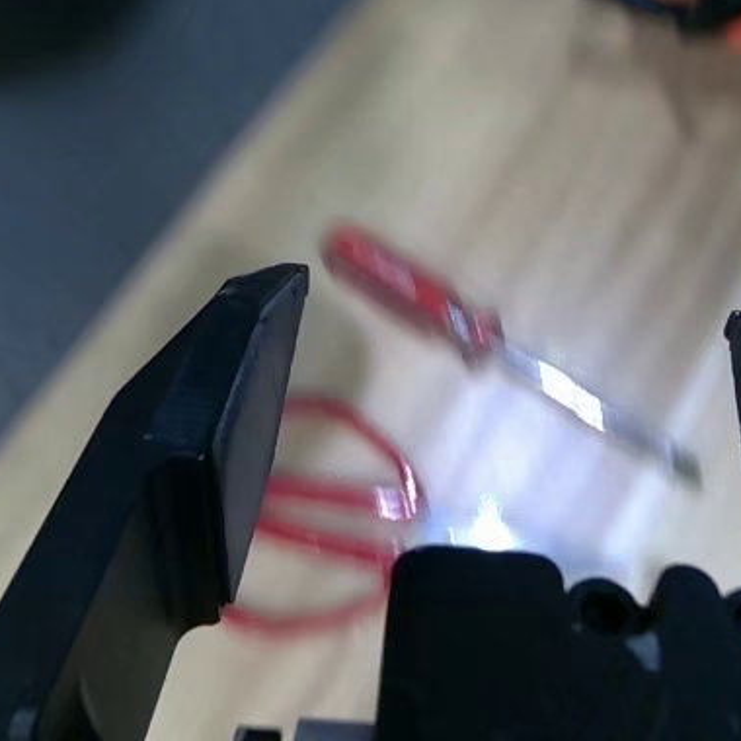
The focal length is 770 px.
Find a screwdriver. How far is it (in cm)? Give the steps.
Location: (357, 258)
Edges: (328, 238), (700, 482)
Size in the image = √((700 - 328)² + (482 - 238)²) = 445 px
True size ≈ 19.5 cm
Distance = focal length × true size / size in the image = 770 × 19.5 / 445 = 33.7 cm
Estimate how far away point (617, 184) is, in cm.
35.6
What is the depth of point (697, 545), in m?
0.291
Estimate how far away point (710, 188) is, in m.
0.347
